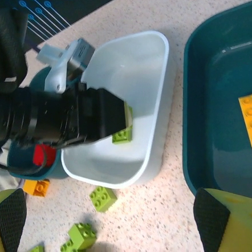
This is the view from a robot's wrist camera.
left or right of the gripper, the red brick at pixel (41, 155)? Left.
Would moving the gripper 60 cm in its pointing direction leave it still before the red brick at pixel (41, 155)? No
